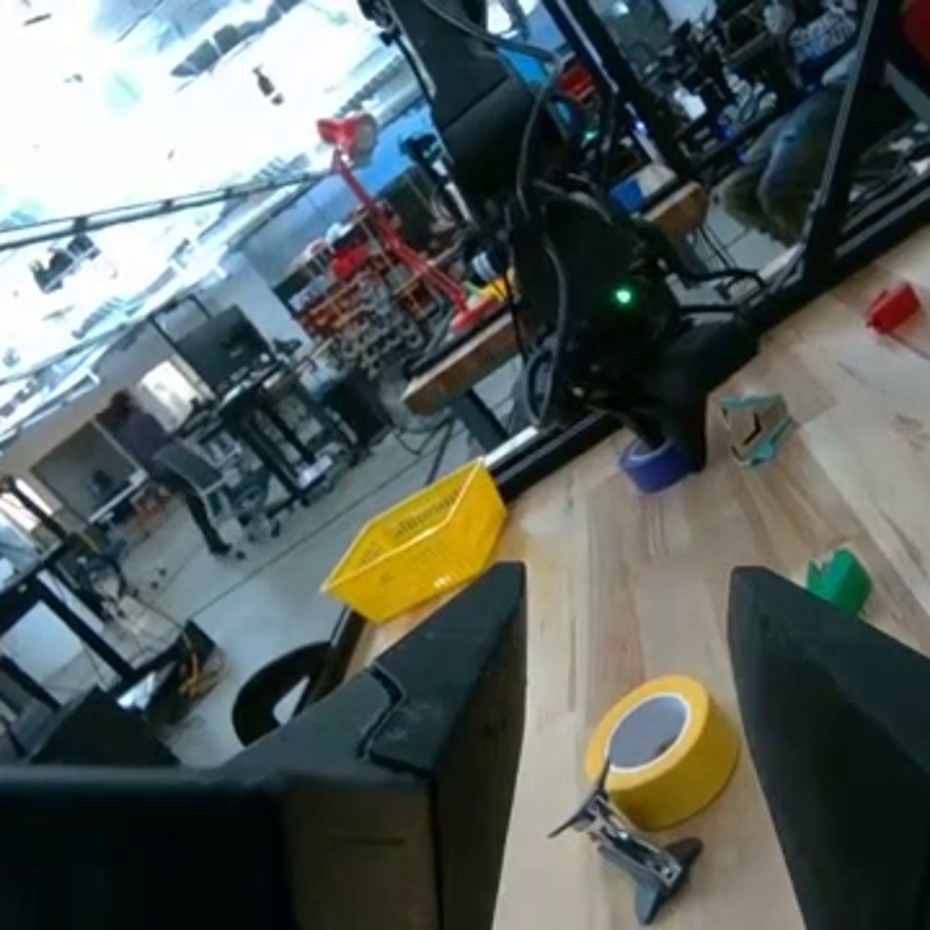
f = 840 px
<question>Ignore everything else; how wide is the yellow tape roll in cm? Answer in a sentence.</question>
<answer>That'd be about 5.6 cm.</answer>
